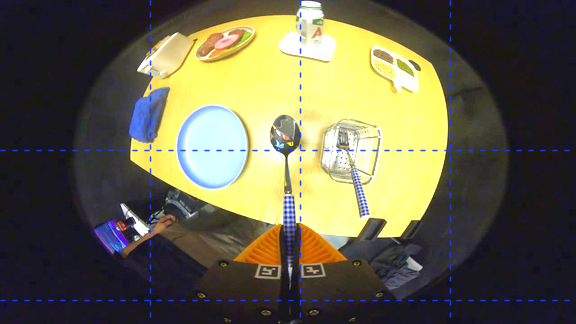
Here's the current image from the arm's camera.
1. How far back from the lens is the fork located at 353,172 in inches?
8.2 inches
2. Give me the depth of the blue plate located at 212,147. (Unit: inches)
11.9 inches
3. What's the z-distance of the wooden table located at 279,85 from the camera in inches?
10.9 inches
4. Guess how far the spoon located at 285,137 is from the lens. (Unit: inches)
6.6 inches
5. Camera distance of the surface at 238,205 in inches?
12.8 inches
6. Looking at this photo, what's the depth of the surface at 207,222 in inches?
16.2 inches
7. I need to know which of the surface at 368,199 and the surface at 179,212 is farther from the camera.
The surface at 179,212
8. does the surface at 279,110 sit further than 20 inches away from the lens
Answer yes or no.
No
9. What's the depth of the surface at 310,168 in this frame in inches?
11.7 inches
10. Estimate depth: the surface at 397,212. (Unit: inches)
11.9 inches
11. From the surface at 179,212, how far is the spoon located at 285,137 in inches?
47.5 inches
